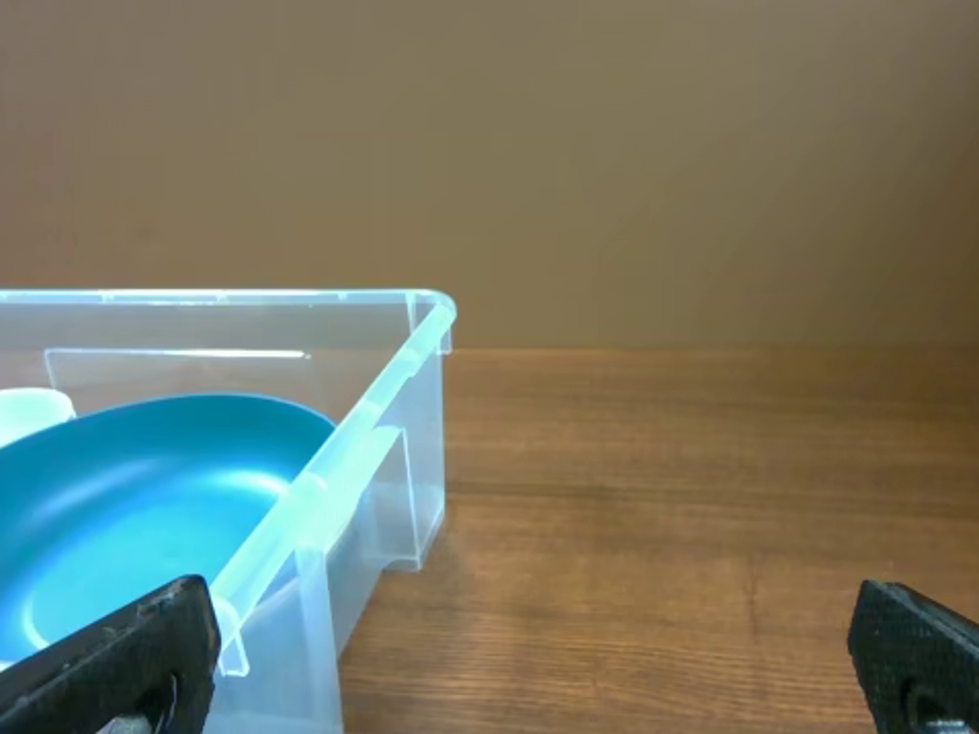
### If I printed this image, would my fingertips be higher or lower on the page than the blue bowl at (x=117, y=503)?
lower

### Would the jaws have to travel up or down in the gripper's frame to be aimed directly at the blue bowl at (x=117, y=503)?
down

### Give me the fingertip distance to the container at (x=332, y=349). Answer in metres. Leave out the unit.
0.337

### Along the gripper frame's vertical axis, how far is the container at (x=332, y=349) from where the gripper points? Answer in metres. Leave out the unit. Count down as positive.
0.086

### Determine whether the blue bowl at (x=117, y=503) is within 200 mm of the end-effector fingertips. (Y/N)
N

